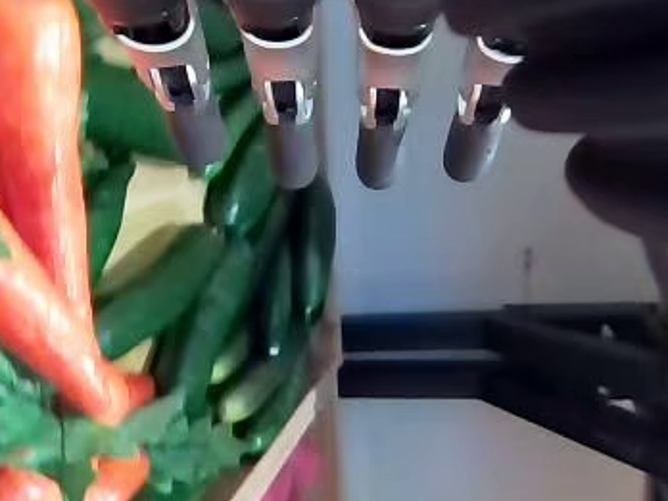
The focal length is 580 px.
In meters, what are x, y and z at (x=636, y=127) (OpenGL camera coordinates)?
(0.030, 0.012, -0.055)

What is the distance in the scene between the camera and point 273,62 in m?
0.14

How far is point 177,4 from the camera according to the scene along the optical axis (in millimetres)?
105

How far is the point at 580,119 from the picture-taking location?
0.06 metres

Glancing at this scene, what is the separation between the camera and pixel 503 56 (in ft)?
0.40

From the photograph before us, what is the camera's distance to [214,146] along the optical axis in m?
0.17

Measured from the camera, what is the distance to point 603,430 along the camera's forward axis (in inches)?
24.39

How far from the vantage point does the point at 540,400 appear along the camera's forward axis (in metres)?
0.69

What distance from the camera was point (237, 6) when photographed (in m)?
0.12

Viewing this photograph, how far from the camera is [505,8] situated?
0.194 ft
